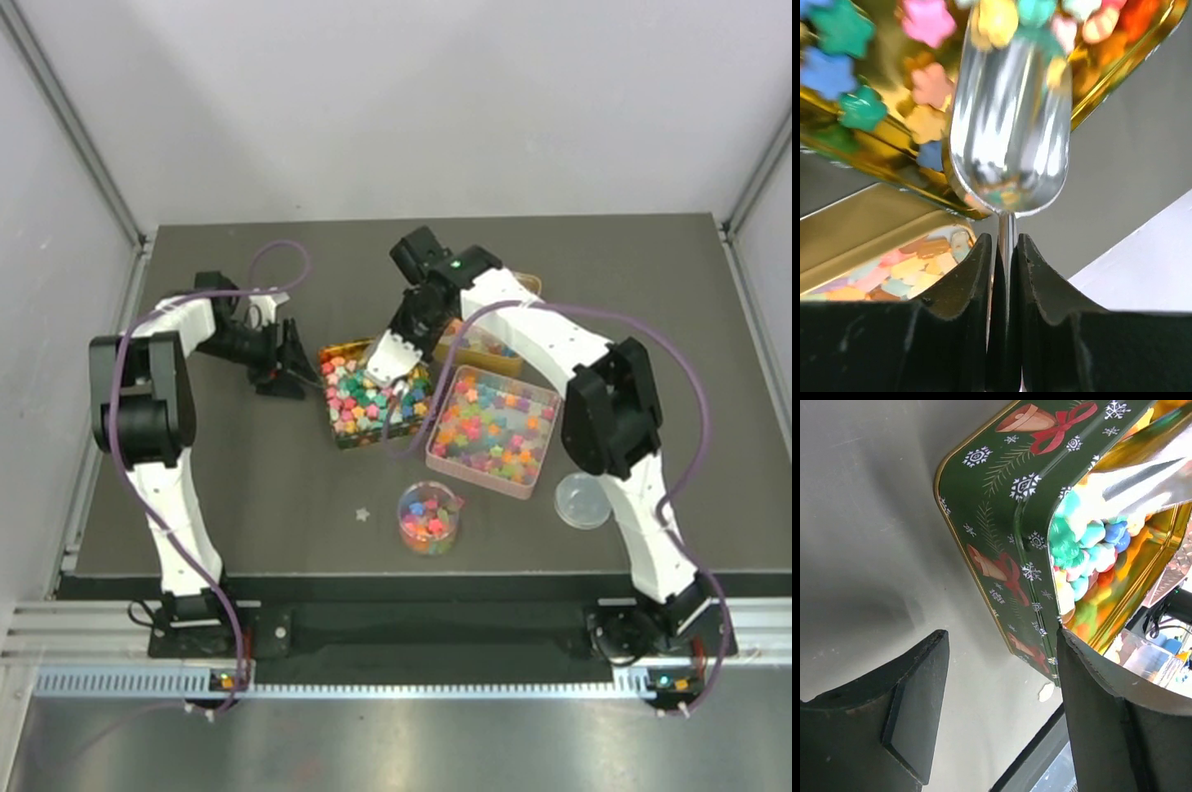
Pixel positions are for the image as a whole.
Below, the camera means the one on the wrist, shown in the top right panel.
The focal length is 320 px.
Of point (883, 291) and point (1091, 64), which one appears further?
point (883, 291)

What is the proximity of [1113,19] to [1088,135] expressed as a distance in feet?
0.31

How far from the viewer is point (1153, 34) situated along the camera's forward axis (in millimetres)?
221

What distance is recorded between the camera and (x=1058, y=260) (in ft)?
1.31

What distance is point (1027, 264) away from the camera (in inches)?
4.09

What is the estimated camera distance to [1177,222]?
449 millimetres

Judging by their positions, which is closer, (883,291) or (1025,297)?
(1025,297)

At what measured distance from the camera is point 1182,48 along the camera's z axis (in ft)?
0.79

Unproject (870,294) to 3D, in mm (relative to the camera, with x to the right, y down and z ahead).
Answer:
(-106, 83, 274)

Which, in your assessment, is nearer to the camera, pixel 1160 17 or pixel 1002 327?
pixel 1002 327

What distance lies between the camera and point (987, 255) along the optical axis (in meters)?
0.11

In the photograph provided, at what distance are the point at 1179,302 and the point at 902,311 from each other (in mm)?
460

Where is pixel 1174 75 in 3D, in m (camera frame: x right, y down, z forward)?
(0.150, -0.101, 0.259)

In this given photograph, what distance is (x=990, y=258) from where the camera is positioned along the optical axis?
11.2 cm

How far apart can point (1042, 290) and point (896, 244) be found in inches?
5.06

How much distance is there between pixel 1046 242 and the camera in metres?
0.35

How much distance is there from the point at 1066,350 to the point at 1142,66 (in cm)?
25.1
